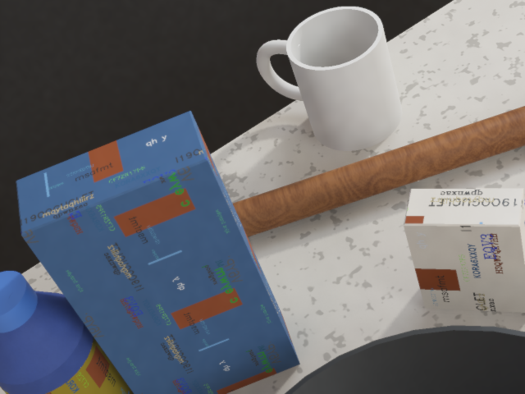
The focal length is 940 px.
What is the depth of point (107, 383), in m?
0.52
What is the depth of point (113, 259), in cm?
46.0
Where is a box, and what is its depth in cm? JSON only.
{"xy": [157, 263], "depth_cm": 46.9}
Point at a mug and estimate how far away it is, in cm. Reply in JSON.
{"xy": [344, 91], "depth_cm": 62.5}
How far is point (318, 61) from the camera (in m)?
0.68
